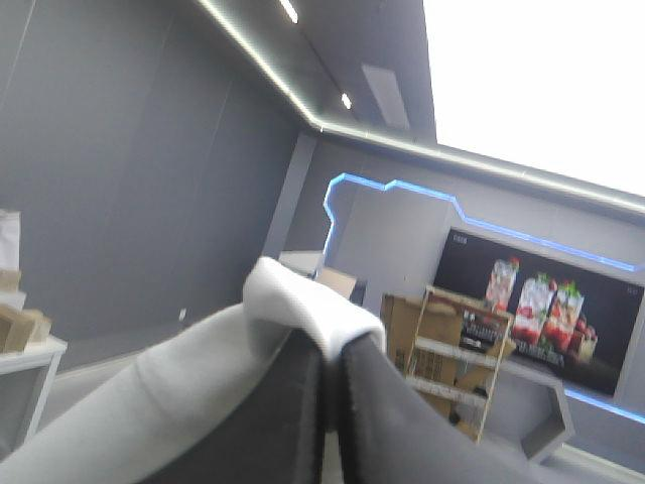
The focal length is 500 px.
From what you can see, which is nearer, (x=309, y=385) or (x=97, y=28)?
(x=309, y=385)

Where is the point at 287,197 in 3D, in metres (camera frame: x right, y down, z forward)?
(-0.404, -0.259, 5.955)

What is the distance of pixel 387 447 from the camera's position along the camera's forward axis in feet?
0.219

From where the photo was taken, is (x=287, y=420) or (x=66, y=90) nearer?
(x=287, y=420)

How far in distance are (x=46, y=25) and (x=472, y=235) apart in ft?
13.413

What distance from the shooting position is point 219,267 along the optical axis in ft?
16.182

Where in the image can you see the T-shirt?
[297,297]

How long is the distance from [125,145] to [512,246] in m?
3.669

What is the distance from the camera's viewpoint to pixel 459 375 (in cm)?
382.8

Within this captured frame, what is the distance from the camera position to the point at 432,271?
5172 millimetres

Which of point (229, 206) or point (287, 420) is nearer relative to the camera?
point (287, 420)

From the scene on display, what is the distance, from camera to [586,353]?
14.534ft

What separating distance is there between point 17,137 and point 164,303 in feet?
6.462

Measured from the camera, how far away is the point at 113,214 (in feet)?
11.246

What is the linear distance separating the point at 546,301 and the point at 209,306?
3.228m

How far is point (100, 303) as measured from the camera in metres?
3.511

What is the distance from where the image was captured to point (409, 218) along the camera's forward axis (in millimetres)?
5435

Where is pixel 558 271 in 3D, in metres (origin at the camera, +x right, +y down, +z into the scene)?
(2.249, 0.503, 4.753)
